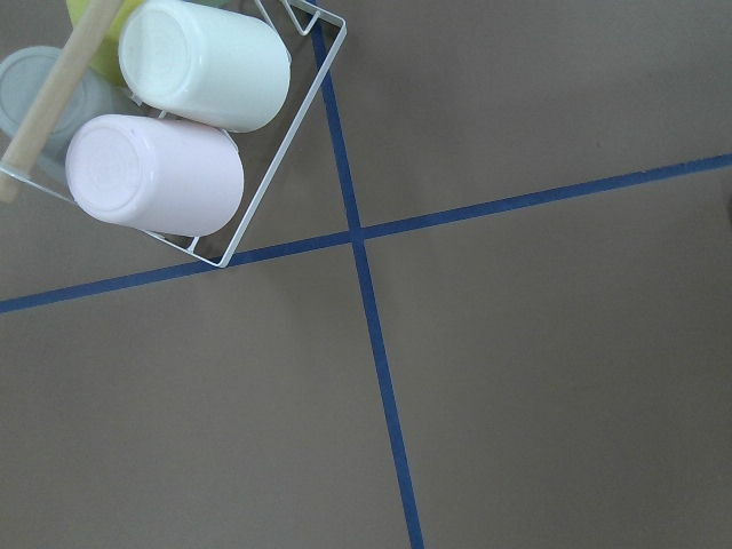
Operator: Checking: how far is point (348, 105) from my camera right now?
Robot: Point (348, 105) sits about 445 mm away.
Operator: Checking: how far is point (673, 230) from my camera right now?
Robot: Point (673, 230) sits about 421 mm away.
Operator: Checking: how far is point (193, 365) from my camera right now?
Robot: Point (193, 365) sits about 434 mm away.
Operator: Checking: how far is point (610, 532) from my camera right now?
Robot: Point (610, 532) sits about 404 mm away.
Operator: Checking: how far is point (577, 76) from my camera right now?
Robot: Point (577, 76) sits about 436 mm away.
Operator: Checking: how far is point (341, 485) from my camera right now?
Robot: Point (341, 485) sits about 419 mm away.
